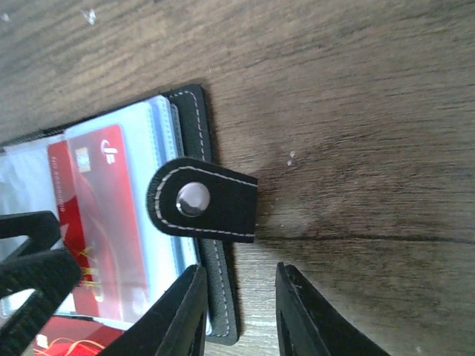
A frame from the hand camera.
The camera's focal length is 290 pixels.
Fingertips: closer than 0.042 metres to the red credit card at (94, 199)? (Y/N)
N

